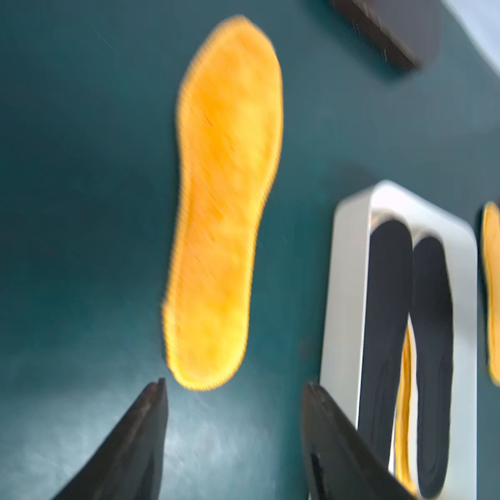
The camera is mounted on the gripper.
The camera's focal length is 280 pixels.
whats the distance gripper tips -> the orange-yellow insole at pixel 224,207
Report lengths in millimeters. -> 113 mm
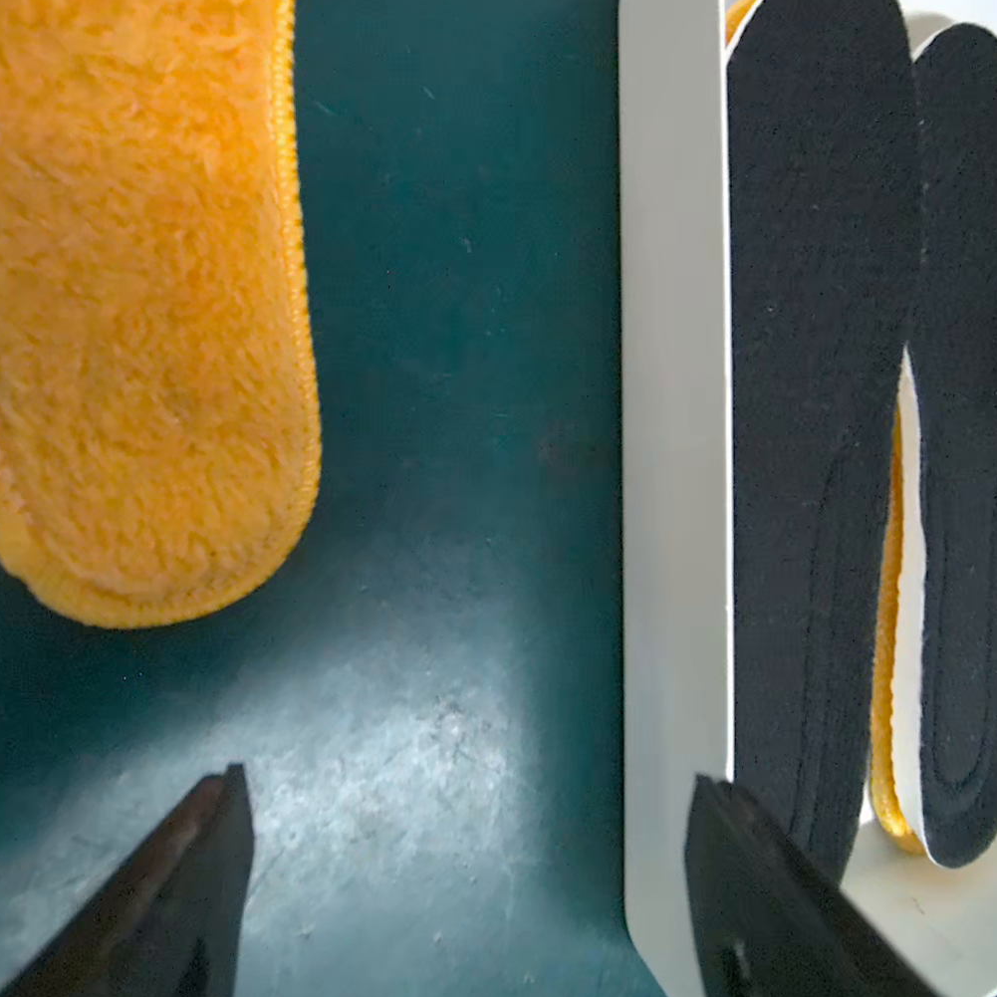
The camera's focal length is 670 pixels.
whats the distance gripper tips -> the fuzzy orange insole at pixel 119,222
Report lengths in millimeters. -> 105 mm
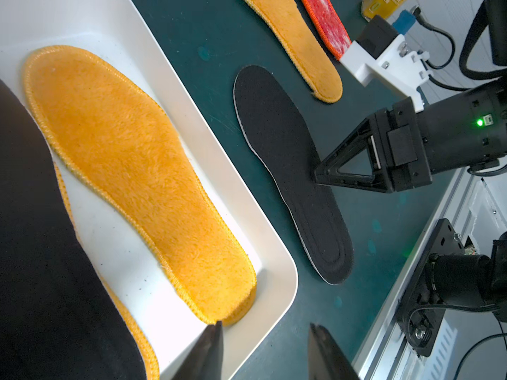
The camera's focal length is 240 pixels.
whats the distance gripper tips -> the boxed black insole at pixel 5,238
Report lengths in millimeters. -> 150 mm
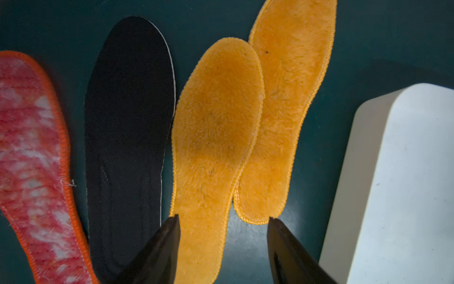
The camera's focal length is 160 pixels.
whats the distance gripper tips -> the orange plush insole at pixel 216,135
Report lengths in millimeters. -> 71 mm
